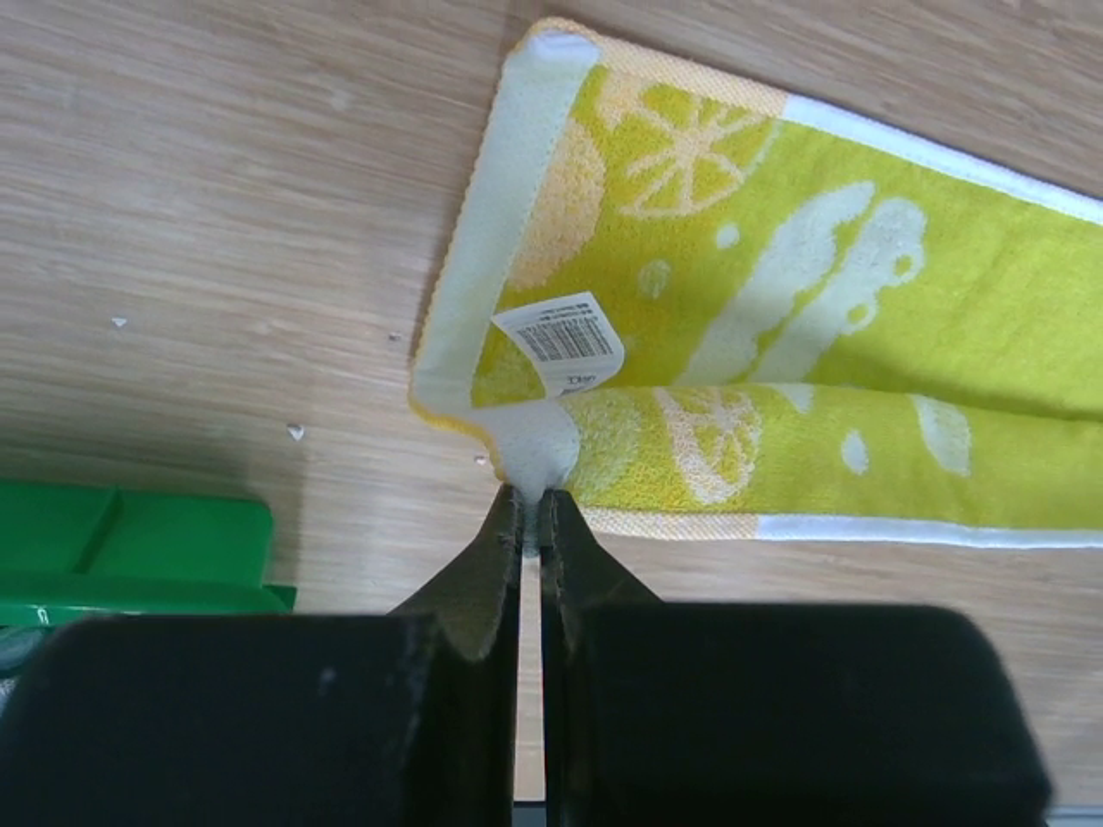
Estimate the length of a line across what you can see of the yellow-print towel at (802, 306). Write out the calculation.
Actual span ~ 12.8 cm
Endpoints: (728, 536), (863, 118)
Span in the image = sqrt((863 - 728)**2 + (536 - 118)**2) = 439 px
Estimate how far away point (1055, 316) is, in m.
0.247
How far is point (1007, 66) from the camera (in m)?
0.193
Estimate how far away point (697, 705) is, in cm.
3.1
